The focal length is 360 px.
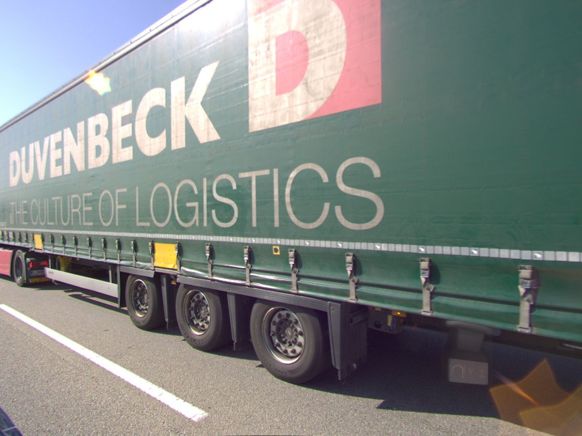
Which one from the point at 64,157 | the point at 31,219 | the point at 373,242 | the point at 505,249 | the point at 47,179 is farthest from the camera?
the point at 31,219

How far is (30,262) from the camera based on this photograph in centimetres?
789

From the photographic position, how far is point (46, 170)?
7.13 m

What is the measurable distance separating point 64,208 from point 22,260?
3.10 meters

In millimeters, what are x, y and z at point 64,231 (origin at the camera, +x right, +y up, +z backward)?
(-4343, -247, -6685)

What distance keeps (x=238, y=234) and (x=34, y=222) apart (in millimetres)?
6407

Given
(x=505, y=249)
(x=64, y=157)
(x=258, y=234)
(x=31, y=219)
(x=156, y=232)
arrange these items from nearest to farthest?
(x=505, y=249), (x=258, y=234), (x=156, y=232), (x=64, y=157), (x=31, y=219)

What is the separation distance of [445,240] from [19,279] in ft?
31.6

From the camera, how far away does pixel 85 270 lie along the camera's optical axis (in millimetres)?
7879

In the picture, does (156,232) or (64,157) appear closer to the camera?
(156,232)

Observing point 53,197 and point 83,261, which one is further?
point 83,261

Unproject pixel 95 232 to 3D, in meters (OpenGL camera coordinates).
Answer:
(-3.17, -0.23, -5.70)

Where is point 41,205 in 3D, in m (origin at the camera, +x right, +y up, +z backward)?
(-5.14, 0.24, -7.16)

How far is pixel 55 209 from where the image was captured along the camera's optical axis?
22.2 ft

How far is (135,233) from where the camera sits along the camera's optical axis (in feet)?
16.0

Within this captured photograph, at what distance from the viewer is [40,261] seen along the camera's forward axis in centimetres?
797

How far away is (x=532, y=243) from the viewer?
2.13 metres

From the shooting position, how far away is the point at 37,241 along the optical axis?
25.0ft

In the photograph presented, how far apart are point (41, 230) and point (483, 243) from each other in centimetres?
840

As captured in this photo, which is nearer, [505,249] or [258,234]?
[505,249]

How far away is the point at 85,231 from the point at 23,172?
360 centimetres

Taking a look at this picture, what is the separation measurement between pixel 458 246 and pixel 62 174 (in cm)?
688

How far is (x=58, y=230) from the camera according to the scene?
6.88 m
